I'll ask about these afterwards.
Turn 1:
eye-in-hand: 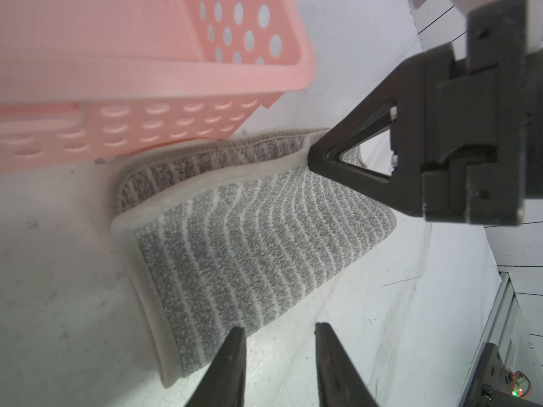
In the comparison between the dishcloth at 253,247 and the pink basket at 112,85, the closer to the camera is the pink basket.
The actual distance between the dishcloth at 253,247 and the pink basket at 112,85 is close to 10.7 cm.
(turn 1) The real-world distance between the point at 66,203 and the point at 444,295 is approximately 39.8 cm.
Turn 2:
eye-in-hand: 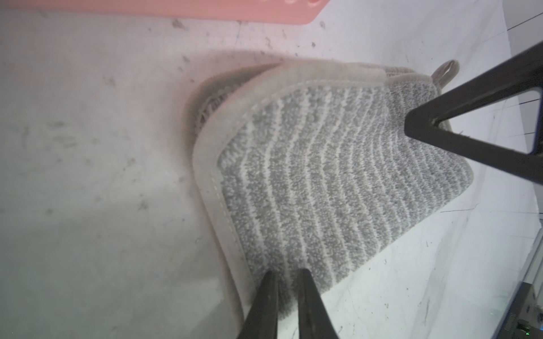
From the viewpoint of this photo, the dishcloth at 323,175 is 10.3 cm away.
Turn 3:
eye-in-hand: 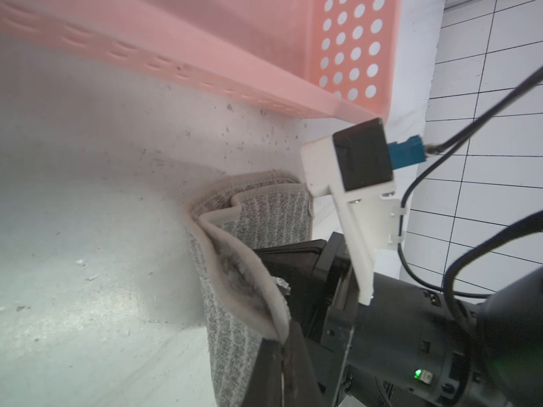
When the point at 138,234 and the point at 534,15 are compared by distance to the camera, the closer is the point at 138,234.
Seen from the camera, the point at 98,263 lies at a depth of 12.6 cm.
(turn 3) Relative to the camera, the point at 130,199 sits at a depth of 13.2 cm.
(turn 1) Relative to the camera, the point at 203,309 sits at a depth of 12.6 cm.
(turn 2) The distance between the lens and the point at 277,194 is 9.2 cm.
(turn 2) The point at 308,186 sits 9.9 cm from the camera.
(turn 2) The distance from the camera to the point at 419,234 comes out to 16.8 cm.
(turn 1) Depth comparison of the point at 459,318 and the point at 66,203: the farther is the point at 459,318.
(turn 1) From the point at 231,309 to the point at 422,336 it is 24.3 cm.
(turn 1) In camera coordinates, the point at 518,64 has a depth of 7.1 cm.
